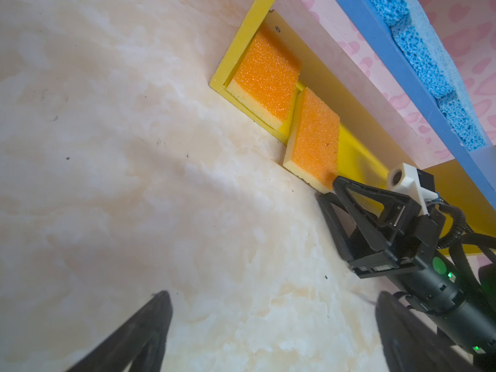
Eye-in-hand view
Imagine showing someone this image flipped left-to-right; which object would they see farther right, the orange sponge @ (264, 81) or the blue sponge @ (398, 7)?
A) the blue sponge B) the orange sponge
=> B
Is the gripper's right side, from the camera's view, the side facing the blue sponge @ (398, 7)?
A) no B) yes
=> B
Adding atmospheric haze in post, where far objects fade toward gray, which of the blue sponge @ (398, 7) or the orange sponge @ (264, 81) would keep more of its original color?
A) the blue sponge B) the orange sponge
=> A
